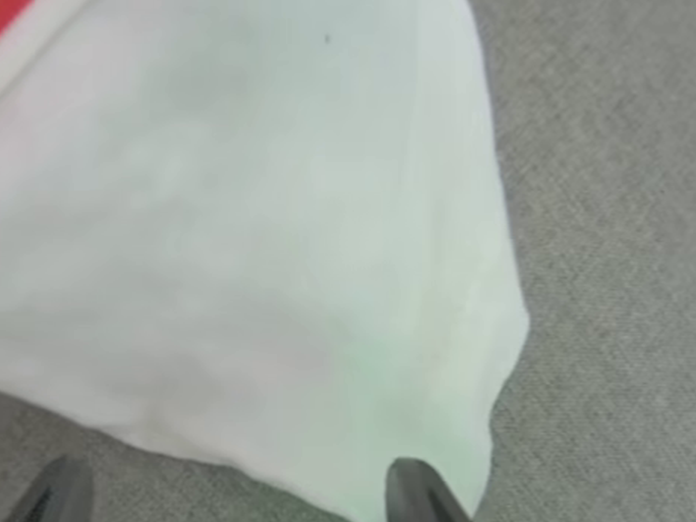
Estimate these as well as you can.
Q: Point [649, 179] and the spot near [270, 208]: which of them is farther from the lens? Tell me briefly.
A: Probably point [649, 179].
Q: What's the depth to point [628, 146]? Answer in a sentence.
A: I'd say 7.5 in.
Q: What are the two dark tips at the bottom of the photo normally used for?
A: They look like gripper fingers, which are used for grasping and picking things up.
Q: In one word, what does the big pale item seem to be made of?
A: Fabric
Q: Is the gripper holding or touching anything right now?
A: Nothing that I can see
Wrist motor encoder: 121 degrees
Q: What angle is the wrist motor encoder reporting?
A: The wrist motor encoder is reporting 121 degrees.
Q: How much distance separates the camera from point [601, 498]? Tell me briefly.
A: 6.7 in from the camera.
